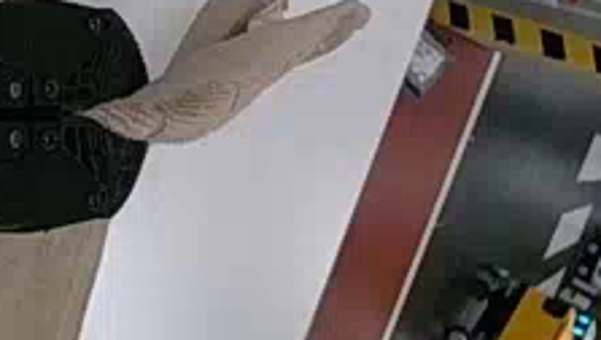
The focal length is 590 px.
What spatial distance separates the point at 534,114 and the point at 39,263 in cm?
426.1

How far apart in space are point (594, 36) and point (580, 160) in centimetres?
453.3

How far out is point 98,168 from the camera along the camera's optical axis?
228mm

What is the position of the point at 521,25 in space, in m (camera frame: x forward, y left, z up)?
(2.041, -0.812, 0.528)

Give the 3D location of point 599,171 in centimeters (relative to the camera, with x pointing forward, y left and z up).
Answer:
(679.9, -362.3, -2.2)

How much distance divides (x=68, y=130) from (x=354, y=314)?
115.80 inches

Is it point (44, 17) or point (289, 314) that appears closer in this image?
point (44, 17)

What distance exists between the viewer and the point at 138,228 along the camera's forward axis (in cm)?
42.6

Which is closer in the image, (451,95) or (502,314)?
(451,95)

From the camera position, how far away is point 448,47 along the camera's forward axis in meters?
2.576

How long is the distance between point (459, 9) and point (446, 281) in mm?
2382

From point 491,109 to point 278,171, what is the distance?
3.139 metres

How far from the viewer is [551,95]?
14.053 ft

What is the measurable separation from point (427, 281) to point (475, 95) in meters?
1.301

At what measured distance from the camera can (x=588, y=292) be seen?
27.314 feet

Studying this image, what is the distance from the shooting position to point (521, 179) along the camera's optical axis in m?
4.595

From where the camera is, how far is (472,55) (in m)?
2.853

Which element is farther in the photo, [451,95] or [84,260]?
[451,95]

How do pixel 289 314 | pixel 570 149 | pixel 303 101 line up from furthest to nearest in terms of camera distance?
pixel 570 149 > pixel 289 314 > pixel 303 101

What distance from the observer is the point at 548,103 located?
432.8 cm

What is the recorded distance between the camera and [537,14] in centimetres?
199.7

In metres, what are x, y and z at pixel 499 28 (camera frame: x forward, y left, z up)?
(2.098, -0.750, 0.530)

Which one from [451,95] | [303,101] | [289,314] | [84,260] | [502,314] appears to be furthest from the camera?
[502,314]
